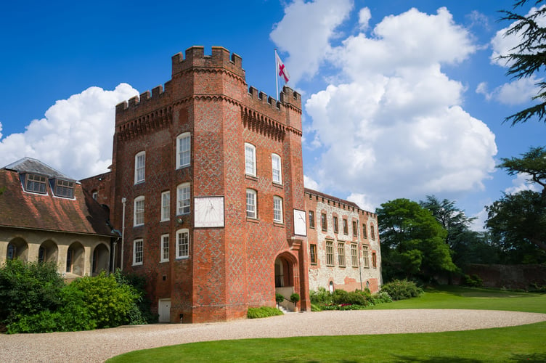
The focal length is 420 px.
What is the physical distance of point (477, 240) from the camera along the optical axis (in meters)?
58.1

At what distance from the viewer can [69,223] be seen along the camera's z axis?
2559 cm

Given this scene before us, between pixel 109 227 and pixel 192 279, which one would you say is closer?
pixel 192 279

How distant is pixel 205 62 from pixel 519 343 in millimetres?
20494

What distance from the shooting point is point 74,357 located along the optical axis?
11.0 m

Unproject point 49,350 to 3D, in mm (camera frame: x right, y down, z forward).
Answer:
(-6581, 4976, 12438)

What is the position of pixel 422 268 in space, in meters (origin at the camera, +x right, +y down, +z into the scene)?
(17.75, 10.41, 50.19)

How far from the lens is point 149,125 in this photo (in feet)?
89.9

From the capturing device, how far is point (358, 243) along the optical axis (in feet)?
139

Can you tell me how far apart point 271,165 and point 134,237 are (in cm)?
994

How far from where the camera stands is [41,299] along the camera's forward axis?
18.8 metres

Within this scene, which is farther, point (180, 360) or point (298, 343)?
point (298, 343)

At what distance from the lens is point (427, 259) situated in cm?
4700

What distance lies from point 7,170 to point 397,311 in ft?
81.3

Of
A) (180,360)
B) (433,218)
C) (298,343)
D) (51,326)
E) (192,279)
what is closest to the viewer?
(180,360)

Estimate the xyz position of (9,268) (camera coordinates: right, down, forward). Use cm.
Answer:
(-1190, 392, 1908)

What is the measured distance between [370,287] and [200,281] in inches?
1007

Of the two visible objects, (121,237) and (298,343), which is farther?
(121,237)

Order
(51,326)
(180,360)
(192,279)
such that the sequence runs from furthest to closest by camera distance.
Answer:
(192,279)
(51,326)
(180,360)

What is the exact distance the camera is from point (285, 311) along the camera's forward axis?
26875 mm

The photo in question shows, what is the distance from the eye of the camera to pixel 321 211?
3722 centimetres

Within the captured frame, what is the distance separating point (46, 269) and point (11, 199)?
6.90m

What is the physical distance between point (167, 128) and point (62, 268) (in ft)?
33.9
